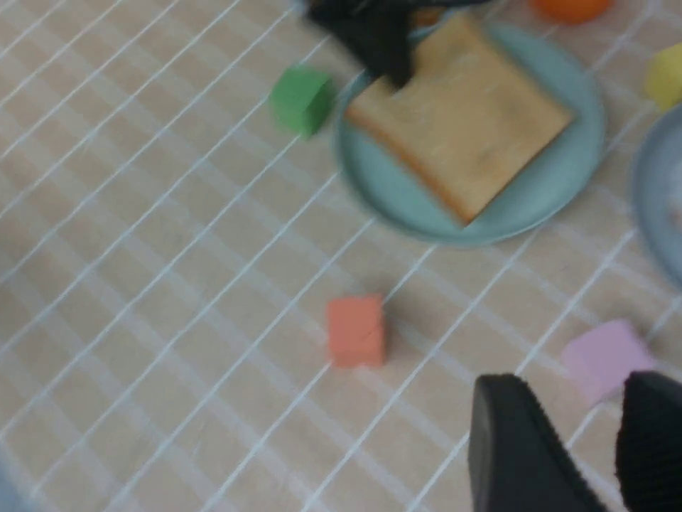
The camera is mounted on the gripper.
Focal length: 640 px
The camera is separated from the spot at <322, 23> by 375 mm.
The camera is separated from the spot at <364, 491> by 396 mm.
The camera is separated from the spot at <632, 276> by 434 mm.
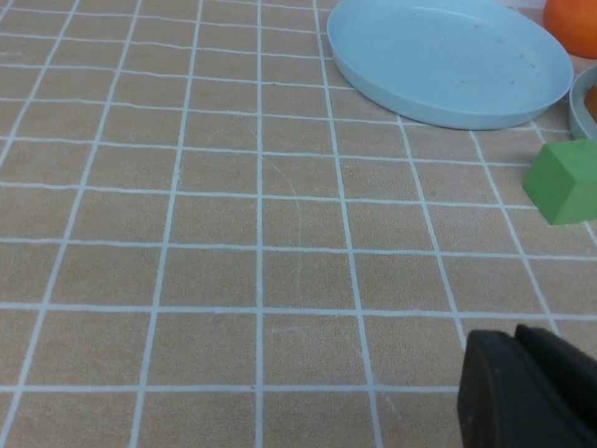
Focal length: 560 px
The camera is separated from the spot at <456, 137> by 385 mm.
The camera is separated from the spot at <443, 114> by 378 mm.
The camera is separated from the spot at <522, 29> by 460 mm.
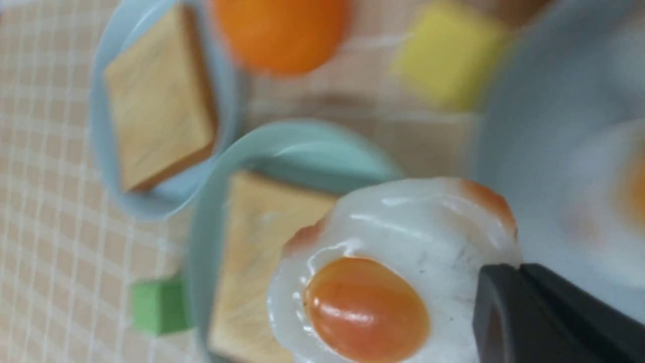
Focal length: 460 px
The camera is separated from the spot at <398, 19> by 243 mm.
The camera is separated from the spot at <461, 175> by 217 mm.
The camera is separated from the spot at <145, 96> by 360 mm.
